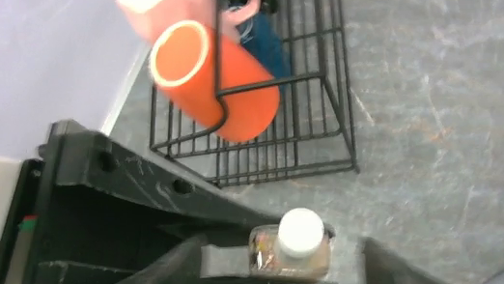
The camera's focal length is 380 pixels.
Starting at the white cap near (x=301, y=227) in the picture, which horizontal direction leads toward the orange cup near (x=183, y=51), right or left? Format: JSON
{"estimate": "left"}
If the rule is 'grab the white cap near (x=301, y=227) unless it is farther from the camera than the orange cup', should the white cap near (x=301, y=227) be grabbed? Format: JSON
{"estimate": "yes"}
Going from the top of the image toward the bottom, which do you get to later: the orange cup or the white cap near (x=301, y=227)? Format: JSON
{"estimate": "the white cap"}
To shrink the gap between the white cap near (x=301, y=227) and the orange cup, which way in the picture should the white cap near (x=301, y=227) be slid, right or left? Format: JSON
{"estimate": "left"}
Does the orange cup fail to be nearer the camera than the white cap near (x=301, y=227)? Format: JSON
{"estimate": "yes"}
